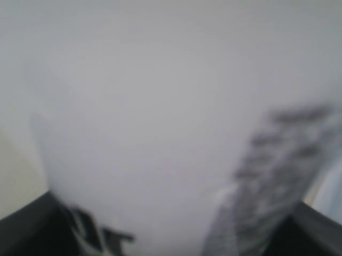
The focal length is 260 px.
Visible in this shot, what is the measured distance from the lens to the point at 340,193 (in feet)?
0.482

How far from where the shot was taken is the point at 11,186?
0.179 meters

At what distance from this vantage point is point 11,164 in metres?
0.192

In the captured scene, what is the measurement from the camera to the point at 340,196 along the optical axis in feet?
0.477

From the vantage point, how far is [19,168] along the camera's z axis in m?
0.189

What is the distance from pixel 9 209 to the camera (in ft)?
0.547

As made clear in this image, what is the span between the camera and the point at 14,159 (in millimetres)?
195

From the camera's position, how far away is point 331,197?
14.7cm
